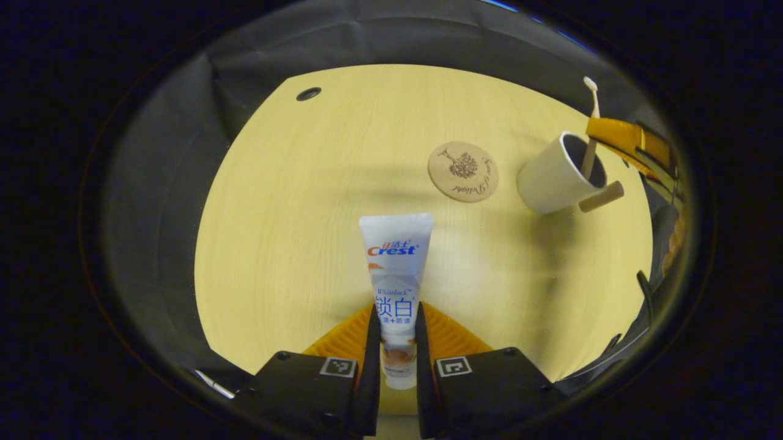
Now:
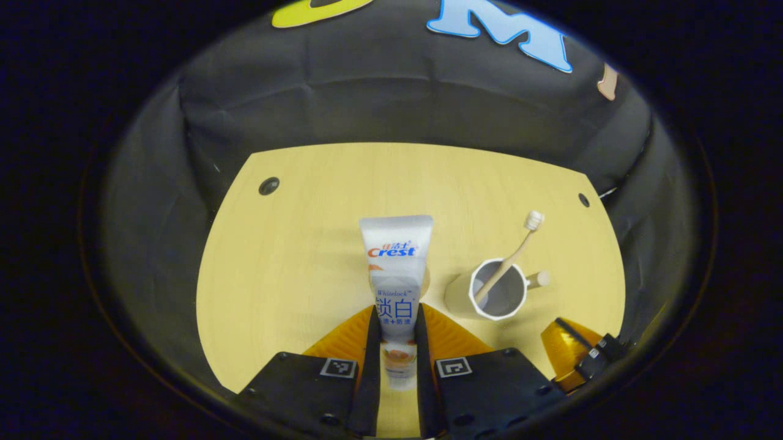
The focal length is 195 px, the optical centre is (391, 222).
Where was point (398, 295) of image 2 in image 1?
moved
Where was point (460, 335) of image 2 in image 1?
on the gripper
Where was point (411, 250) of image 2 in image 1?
moved
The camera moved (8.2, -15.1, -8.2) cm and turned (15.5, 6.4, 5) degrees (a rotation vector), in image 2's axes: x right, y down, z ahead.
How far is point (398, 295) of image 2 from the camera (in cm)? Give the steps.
Match in image 1: it moved, so can't triangulate
Depth ≈ 9.7 cm
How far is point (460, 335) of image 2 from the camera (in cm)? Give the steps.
Match in image 1: it moves with the camera, so can't triangulate
Depth ≈ 8.3 cm
